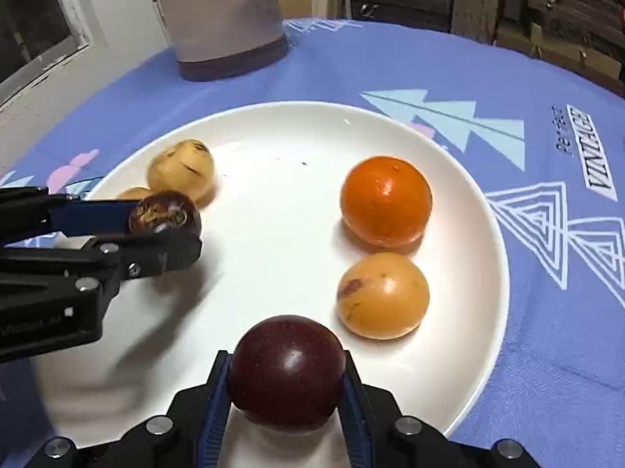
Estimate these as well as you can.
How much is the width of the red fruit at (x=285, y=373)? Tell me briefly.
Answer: Close to 3.5 cm.
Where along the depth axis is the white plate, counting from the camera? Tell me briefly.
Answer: 19.2 cm from the camera.
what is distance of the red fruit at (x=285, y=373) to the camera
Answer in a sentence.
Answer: It's about 9.4 cm away.
